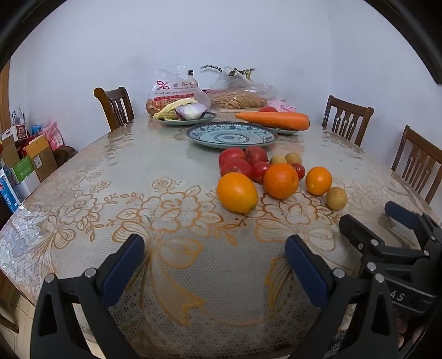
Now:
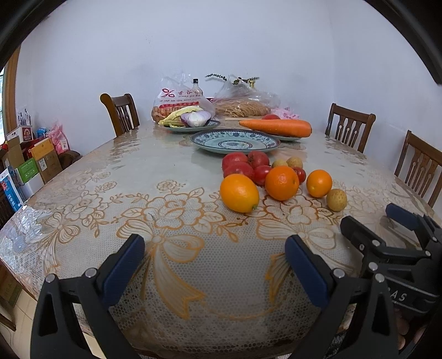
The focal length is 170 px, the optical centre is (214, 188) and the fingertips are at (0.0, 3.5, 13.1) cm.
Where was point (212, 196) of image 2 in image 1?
[209, 195]
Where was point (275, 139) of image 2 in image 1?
[272, 132]
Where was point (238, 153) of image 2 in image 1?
[235, 149]
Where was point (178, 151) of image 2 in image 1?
[173, 146]
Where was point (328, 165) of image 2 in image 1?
[326, 159]
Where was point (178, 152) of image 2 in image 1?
[173, 147]
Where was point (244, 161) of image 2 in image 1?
[241, 157]
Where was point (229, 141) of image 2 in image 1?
[226, 134]
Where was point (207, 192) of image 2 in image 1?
[204, 190]
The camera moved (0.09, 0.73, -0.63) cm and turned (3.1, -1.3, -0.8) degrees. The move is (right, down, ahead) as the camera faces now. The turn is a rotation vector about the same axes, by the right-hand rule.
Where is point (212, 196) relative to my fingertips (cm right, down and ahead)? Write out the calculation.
Same point in image 1: (209, 195)
Lens distortion: small
Without the rotation = (209, 195) rotated by (-3.1, 1.3, 0.8) degrees = (213, 204)
Parallax in y = 204 - 196 = 8 px, too small to triangulate
Estimated depth ≈ 17.6 cm
Right of the camera = (x - centre x) · depth / focal length = (212 - 214) · 17.6 / 170 = -0.2 cm
Down from the camera = (y - centre y) · depth / focal length = (196 - 188) · 17.6 / 170 = 0.8 cm
Offset = (right, down, depth) - fingertips = (-0.2, 0.8, 17.6) - (0.0, 3.5, 13.1) = (-0.2, -2.7, 4.5) cm
Is that point where the fingertips would close? no
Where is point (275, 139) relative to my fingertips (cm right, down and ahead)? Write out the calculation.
Same point in image 1: (272, 132)
Lens distortion: small
Without the rotation = (272, 132) rotated by (-3.1, 1.3, 0.8) degrees = (276, 142)
Parallax in y = 142 - 139 = 3 px, too small to triangulate
Estimated depth ≈ 32.1 cm
Right of the camera ≈ 12.6 cm
Down from the camera ≈ -10.1 cm
Offset = (right, down, depth) - fingertips = (12.6, -10.1, 32.1) - (0.0, 3.5, 13.1) = (12.6, -13.6, 19.0) cm
Is that point where the fingertips would close? no
